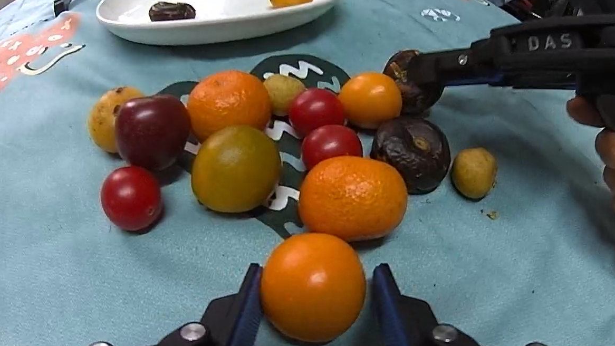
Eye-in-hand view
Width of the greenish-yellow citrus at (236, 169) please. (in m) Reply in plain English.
The true width of the greenish-yellow citrus at (236, 169) is 0.039 m.
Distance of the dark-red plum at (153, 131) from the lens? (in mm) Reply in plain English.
In camera coordinates, the dark-red plum at (153, 131) has a depth of 132 mm.
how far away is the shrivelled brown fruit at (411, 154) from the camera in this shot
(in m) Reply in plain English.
The shrivelled brown fruit at (411, 154) has a depth from the camera of 0.157 m.
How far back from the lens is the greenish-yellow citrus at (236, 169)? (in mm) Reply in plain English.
Relative to the camera, the greenish-yellow citrus at (236, 169) sits at a depth of 130 mm.
